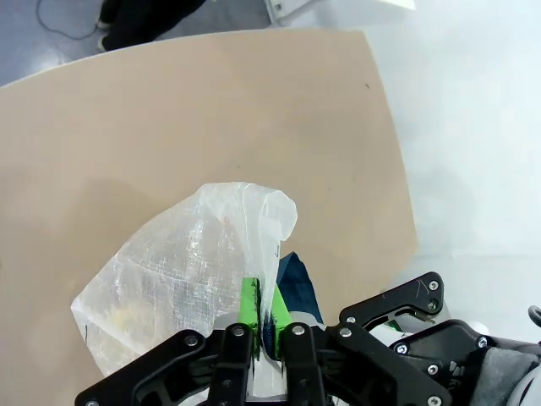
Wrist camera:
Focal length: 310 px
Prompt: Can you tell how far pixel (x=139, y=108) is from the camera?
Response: about 34.6 cm

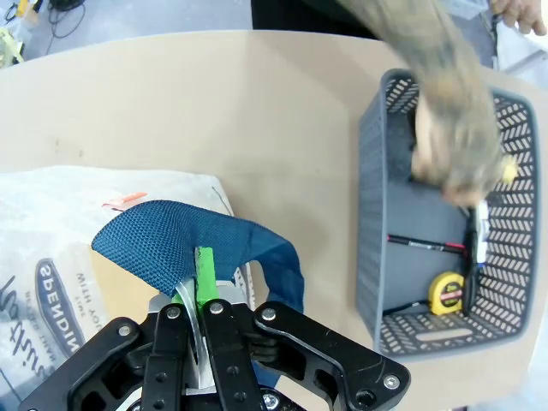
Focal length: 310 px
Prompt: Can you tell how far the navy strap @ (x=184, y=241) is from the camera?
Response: about 13.5 cm

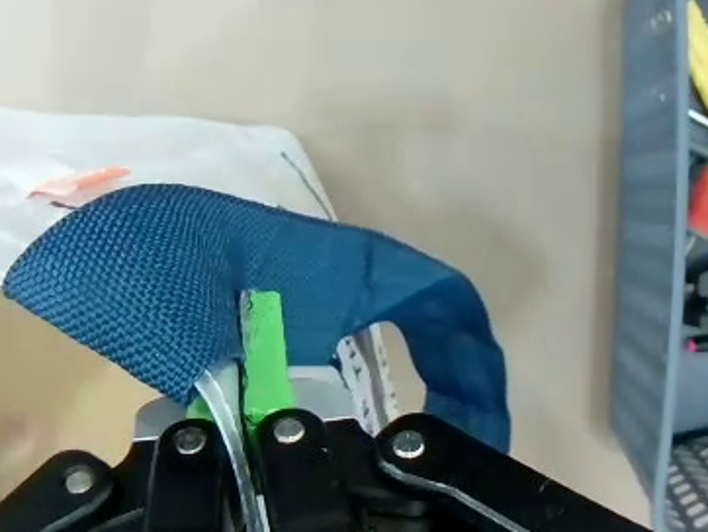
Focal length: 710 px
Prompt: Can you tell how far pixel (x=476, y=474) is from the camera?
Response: about 10.0 cm

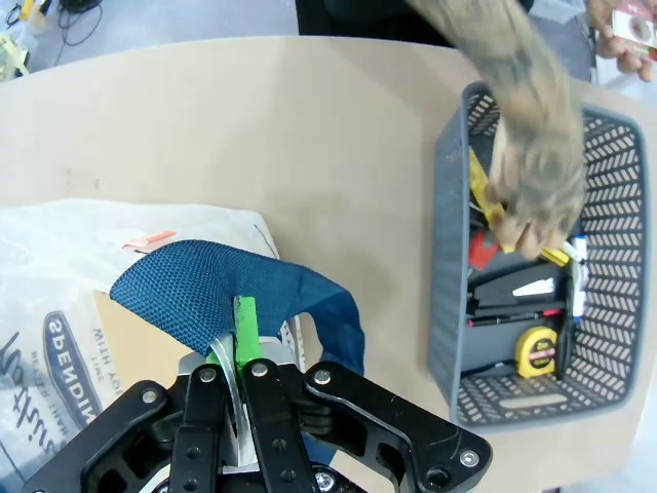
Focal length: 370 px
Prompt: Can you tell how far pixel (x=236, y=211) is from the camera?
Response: about 32.7 cm

